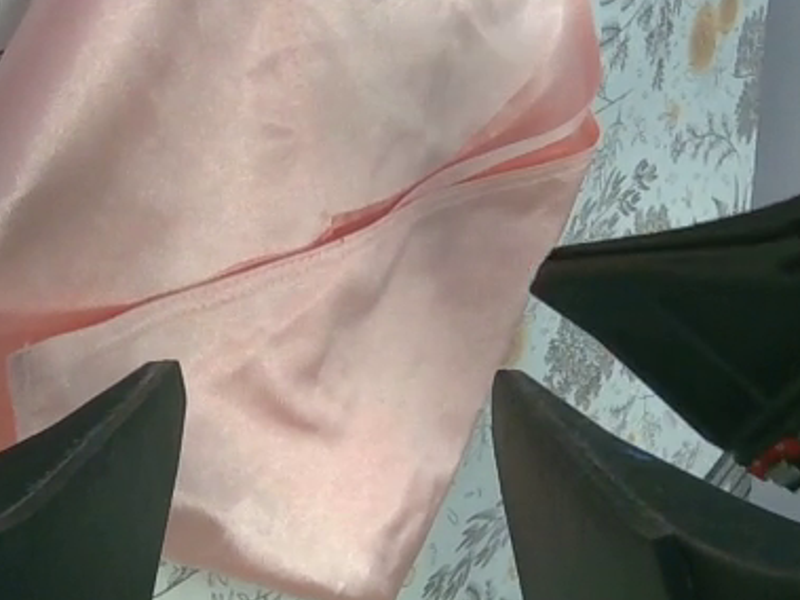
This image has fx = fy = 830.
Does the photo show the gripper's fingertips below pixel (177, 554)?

No

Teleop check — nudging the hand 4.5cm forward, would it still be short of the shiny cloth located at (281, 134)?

Yes

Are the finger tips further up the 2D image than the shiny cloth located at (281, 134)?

No

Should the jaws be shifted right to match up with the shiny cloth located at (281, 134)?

No

